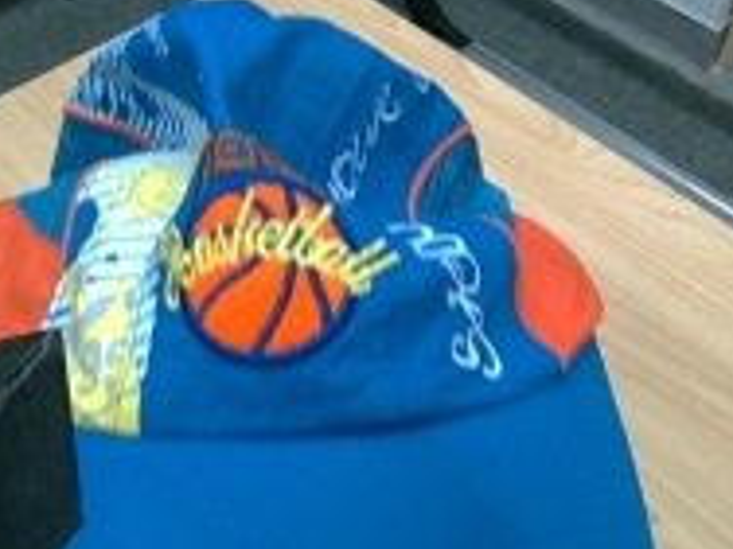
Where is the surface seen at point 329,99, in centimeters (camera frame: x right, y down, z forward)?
(-0.9, -4.1, 20.3)

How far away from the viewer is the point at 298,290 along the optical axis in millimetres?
150

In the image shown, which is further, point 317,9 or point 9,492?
point 317,9

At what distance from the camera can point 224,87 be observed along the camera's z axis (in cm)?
16.2

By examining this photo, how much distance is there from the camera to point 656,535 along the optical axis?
1.282ft

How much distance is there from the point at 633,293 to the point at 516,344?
0.324 meters

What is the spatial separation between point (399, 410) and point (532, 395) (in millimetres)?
35

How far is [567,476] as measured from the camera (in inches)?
6.55

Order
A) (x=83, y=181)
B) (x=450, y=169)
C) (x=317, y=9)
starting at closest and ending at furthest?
(x=83, y=181)
(x=450, y=169)
(x=317, y=9)

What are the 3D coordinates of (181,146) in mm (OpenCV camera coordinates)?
(-46, -32, 213)

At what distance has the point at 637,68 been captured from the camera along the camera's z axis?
1548mm

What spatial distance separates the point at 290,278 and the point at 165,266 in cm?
2.5

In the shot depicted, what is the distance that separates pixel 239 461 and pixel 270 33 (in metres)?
0.093

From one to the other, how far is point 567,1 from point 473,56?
0.248 metres

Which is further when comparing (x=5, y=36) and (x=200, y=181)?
(x=5, y=36)

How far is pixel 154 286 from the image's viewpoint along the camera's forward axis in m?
0.159

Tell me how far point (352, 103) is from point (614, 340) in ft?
0.968

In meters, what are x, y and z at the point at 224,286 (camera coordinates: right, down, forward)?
(-0.025, 0.002, 0.150)

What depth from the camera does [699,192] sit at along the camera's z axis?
1.351m

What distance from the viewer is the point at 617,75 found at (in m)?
1.539

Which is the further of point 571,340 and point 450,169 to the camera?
point 450,169

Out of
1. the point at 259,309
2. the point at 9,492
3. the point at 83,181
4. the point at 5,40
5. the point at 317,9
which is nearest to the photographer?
the point at 9,492

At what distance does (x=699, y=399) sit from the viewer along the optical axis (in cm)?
43.6
